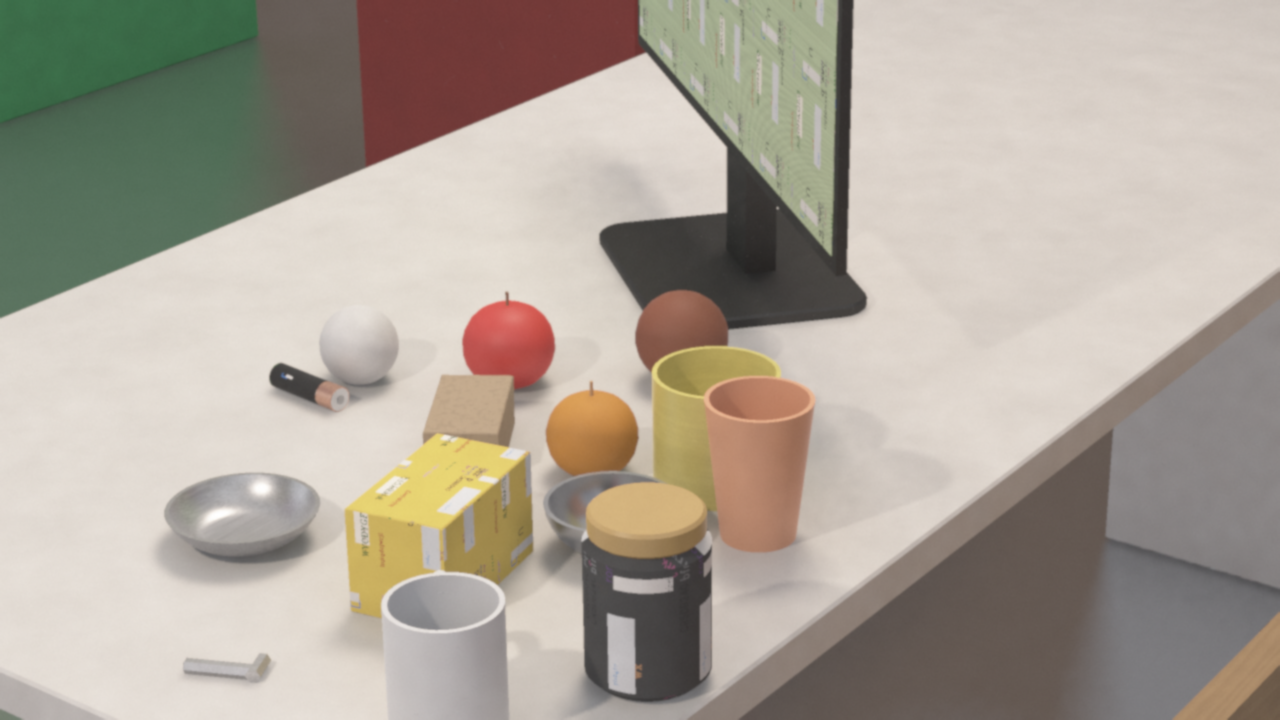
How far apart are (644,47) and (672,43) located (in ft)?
0.343

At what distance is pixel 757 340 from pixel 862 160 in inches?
16.27

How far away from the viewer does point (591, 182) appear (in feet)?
7.181

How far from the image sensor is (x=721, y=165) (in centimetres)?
222.6

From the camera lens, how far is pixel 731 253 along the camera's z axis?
6.557 ft

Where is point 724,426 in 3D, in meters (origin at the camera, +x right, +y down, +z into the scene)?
(0.051, 0.040, 1.531)

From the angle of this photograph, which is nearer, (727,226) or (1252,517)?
(727,226)

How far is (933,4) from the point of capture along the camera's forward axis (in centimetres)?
268.8

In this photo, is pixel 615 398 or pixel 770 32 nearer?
pixel 615 398

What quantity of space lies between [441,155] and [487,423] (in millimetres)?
647

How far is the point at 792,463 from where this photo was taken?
60.73 inches

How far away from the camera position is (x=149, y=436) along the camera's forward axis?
172.9 centimetres

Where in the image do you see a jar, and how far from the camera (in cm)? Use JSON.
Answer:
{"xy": [647, 592], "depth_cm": 137.3}

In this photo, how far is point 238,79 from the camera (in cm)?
450.2

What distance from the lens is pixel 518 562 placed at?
1.553 metres

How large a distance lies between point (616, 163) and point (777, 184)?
0.441m

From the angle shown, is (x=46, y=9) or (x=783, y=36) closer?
(x=783, y=36)

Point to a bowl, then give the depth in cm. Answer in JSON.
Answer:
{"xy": [242, 513], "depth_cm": 161.3}

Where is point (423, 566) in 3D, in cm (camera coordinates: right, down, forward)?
(-12.6, 12.0, 146.7)
